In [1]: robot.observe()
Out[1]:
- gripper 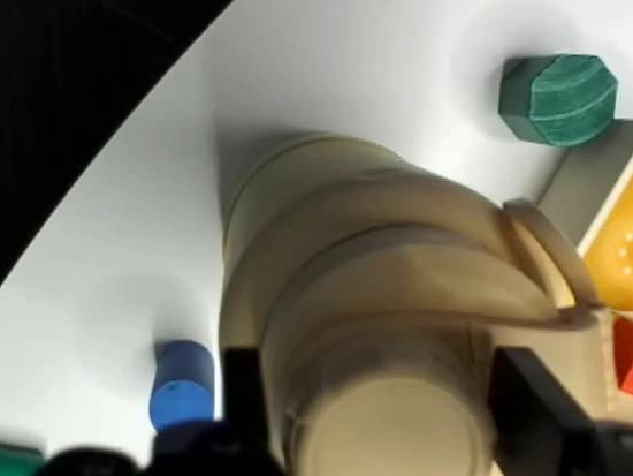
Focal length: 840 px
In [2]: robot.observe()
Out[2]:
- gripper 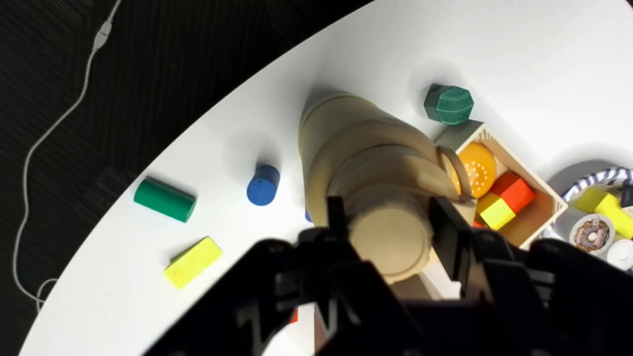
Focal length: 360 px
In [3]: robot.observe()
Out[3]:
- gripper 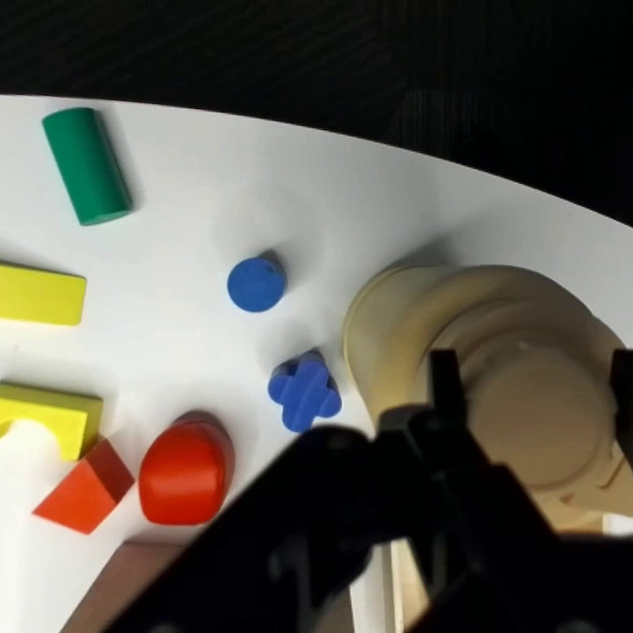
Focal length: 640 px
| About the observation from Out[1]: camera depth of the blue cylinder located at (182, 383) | 374 mm |
